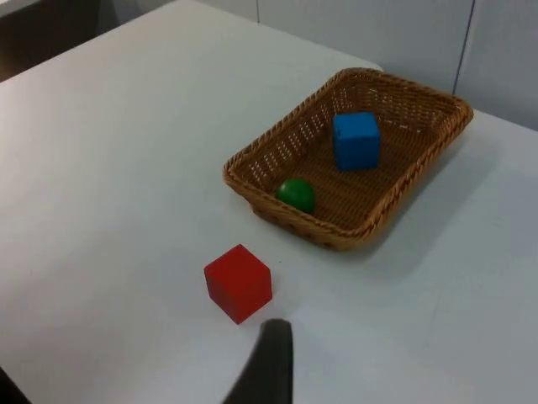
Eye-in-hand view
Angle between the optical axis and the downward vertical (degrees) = 46
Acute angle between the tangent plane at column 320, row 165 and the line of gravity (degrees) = 89
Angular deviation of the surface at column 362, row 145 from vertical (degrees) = 3
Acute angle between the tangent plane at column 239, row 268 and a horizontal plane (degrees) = 1
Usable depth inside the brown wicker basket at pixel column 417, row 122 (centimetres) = 5
